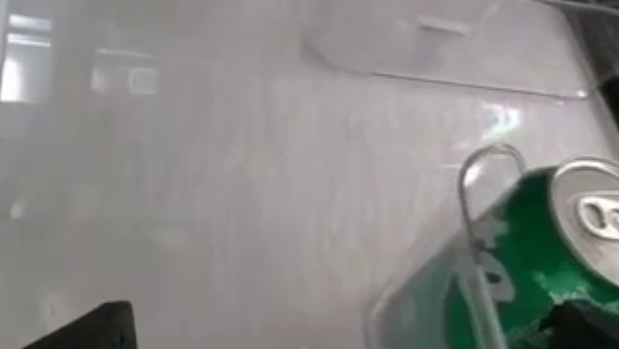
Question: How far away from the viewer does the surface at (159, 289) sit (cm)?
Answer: 29.0

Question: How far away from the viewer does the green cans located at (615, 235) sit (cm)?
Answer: 22.1

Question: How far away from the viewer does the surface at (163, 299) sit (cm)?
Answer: 28.8

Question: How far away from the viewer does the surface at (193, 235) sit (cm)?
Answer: 31.1

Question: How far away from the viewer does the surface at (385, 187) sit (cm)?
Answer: 37.3

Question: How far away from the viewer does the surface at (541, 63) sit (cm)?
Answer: 49.6

